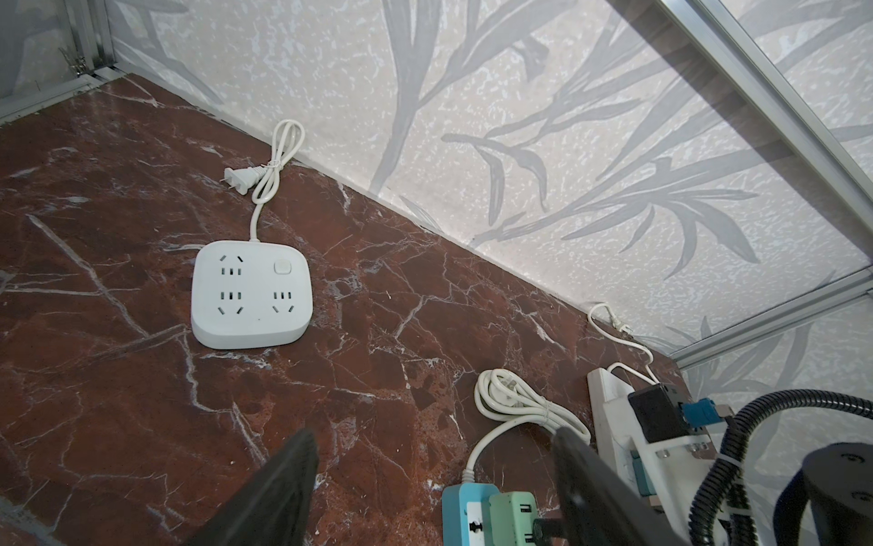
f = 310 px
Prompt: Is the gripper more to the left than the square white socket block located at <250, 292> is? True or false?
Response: false

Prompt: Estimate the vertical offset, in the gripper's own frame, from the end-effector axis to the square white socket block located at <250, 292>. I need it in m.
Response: 0.057 down

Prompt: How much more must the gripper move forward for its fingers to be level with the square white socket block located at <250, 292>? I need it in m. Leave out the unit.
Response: 0.188

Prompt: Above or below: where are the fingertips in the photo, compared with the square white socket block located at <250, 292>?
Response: below

